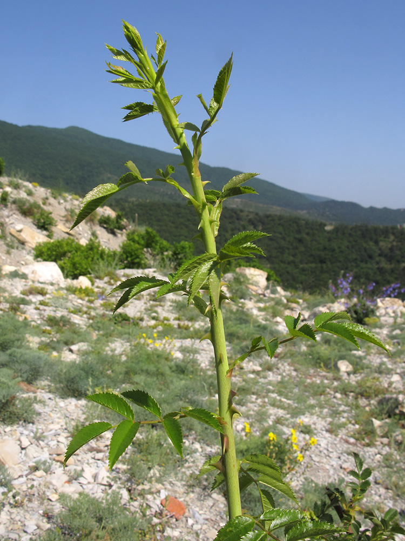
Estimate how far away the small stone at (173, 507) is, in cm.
235.2
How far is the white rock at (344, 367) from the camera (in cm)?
520.7
